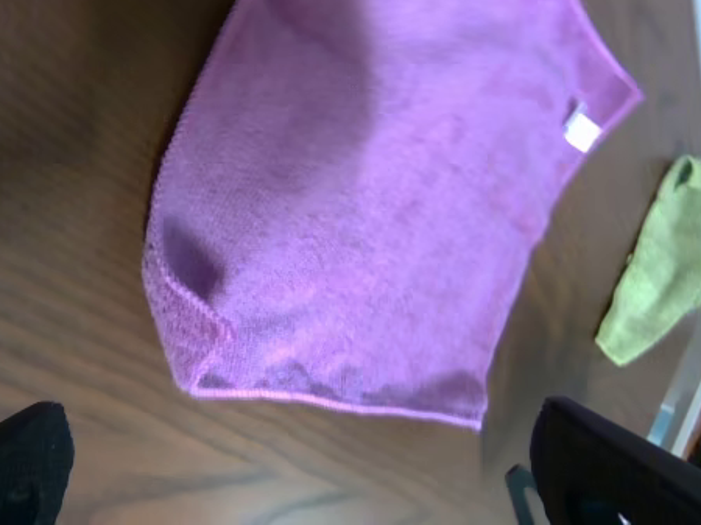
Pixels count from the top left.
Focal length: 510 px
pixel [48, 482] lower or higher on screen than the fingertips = lower
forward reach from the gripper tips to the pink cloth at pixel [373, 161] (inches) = 7
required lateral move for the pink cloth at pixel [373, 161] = right
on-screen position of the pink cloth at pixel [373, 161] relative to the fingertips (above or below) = above
